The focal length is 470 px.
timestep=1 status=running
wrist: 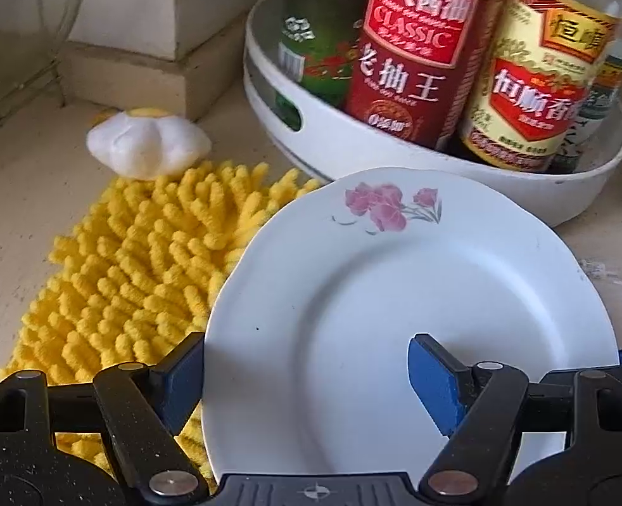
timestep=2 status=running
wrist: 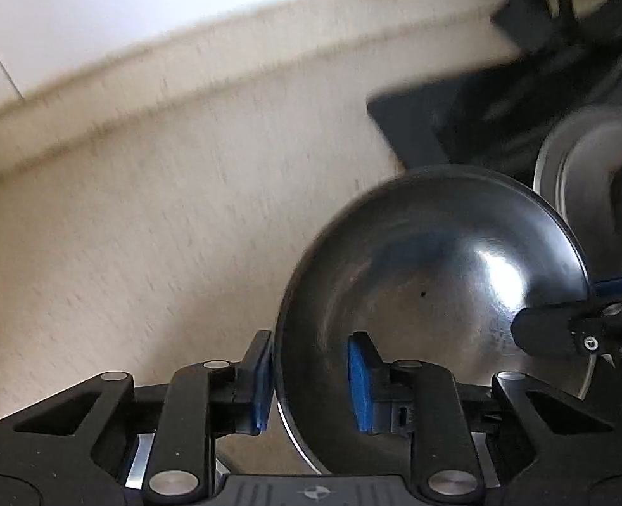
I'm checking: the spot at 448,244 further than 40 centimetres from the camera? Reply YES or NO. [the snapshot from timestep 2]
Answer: NO
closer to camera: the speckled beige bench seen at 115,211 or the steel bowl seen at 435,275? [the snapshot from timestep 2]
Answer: steel bowl
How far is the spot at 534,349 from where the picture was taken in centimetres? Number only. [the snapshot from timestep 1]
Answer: 17.5
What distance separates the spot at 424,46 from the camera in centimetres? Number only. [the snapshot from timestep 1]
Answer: 19.2
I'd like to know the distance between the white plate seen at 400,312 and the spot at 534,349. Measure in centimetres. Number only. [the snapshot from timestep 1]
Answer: 5.9
